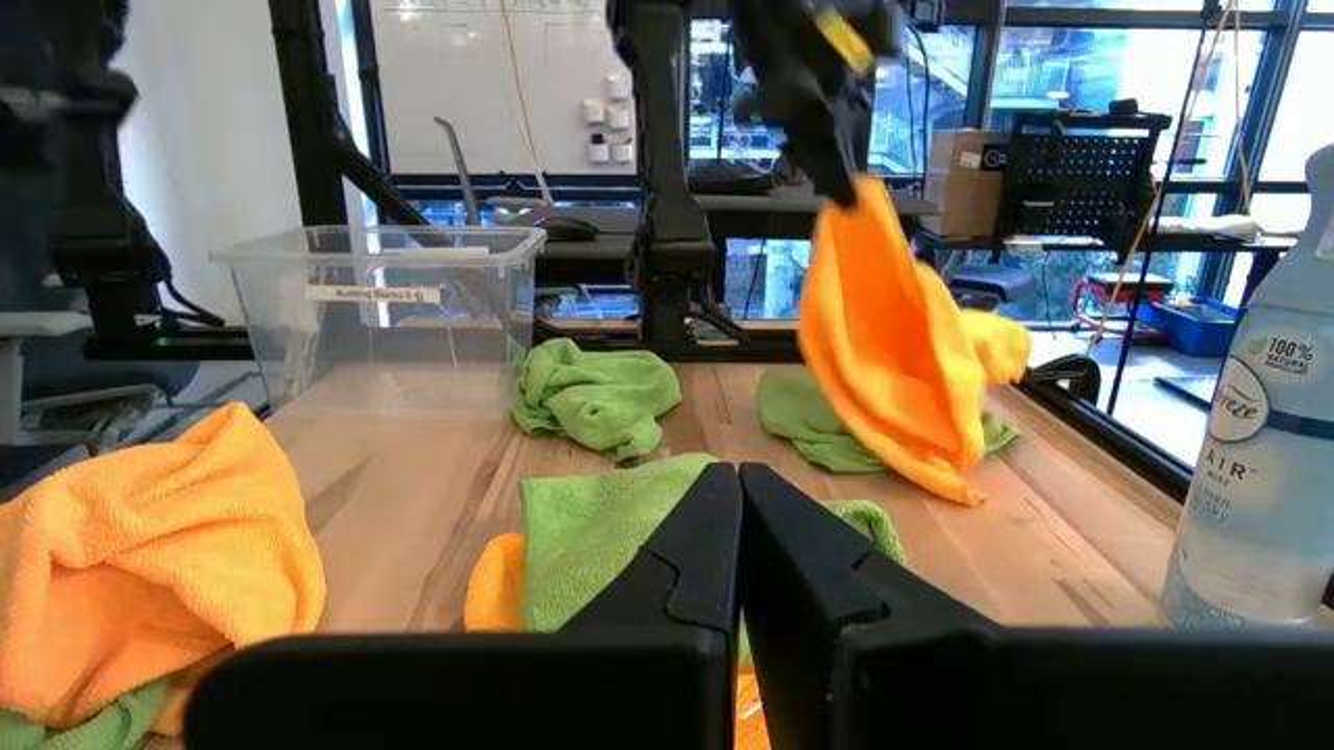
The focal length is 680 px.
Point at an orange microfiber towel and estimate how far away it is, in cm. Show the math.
Position in the image: (159, 555)
Opposite edges: (94, 459), (180, 672)
Apparent span = √((180 − 94)² + (672 − 459)²) = 230 px
Physical span ≈ 10.2 cm
Depth = focal length × physical span ÷ apparent span = 680 × 10.2 ÷ 230 = 30.2 cm
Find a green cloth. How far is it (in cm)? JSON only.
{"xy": [595, 394], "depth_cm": 56.9}
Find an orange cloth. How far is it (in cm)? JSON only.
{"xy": [492, 605], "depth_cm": 34.7}
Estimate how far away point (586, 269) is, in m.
1.148
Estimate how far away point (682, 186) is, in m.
0.712
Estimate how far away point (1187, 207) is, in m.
3.616
